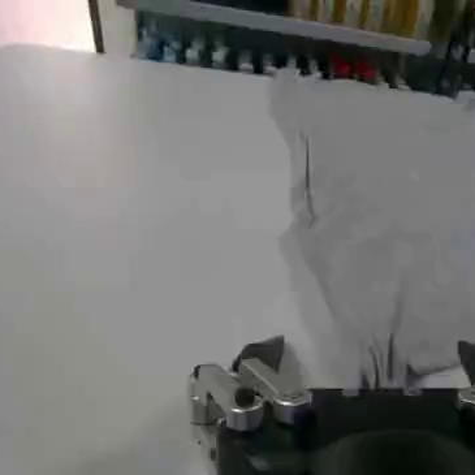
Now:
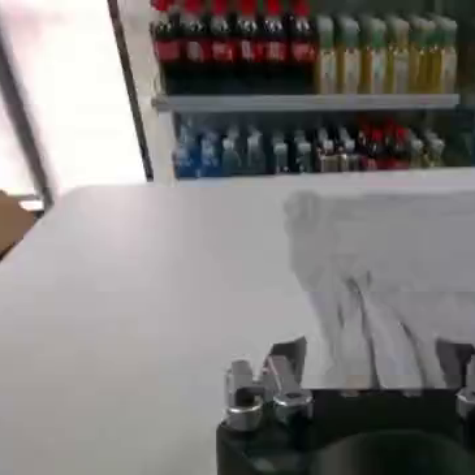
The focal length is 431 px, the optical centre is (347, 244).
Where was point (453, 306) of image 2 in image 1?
[365, 192]
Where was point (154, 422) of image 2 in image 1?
[67, 231]
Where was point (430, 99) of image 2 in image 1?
[402, 42]
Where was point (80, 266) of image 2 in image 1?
[10, 109]
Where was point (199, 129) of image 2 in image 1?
[162, 35]
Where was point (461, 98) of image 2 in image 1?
[432, 47]
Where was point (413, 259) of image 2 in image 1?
[340, 154]
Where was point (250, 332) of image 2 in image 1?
[172, 183]
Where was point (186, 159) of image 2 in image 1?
hidden
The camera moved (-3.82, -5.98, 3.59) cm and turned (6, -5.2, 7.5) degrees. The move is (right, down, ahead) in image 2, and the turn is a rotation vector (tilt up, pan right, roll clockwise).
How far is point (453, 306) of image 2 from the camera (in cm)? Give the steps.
Match in image 1: (365, 192)
Lens distortion: small
Without the rotation = (365, 192) rotated by (-6, 5.2, -7.5) degrees = (400, 233)
Shift in y = 233 − 306 = -73 px
Pixels from centre = 233 − 244 = -11 px
Depth = (focal length × move down − pixels from centre × move ahead) / shift = (431 × (-5.98) − (-11) × 3.59) / (-73) = (-2577.38 − (-39.49)) / (-73) = -2537.89 / (-73) = 34.8 cm
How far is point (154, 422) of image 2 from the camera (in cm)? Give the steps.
Match in image 1: (67, 231)
Lens distortion: small
Without the rotation = (67, 231) rotated by (-6, 5.2, -7.5) degrees = (122, 308)
Shift in y = 308 − 422 = -114 px
Pixels from centre = 308 − 244 = 64 px
Depth = (focal length × move down − pixels from centre × move ahead) / shift = (431 × (-5.98) − 64 × 3.59) / (-114) = (-2577.38 − 229.76) / (-114) = -2807.14 / (-114) = 24.6 cm
